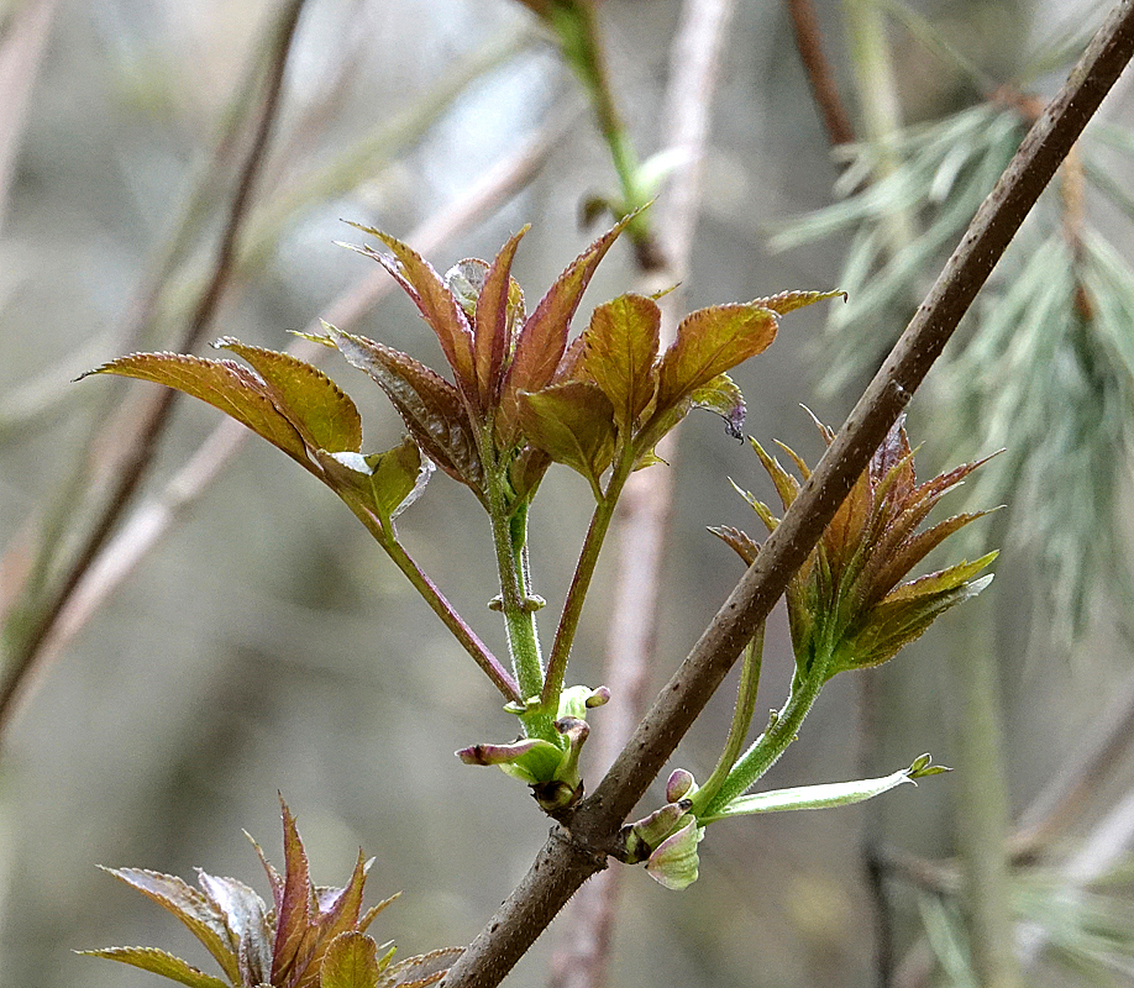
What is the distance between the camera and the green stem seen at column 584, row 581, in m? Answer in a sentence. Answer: The green stem seen at column 584, row 581 appears at a camera distance of 0.20 m.
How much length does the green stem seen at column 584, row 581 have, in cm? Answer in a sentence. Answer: In the real world, the longest dimension of the green stem seen at column 584, row 581 is about 3 cm.
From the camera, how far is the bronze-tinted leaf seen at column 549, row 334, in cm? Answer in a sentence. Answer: The distance from the camera to the bronze-tinted leaf seen at column 549, row 334 is 20 cm.
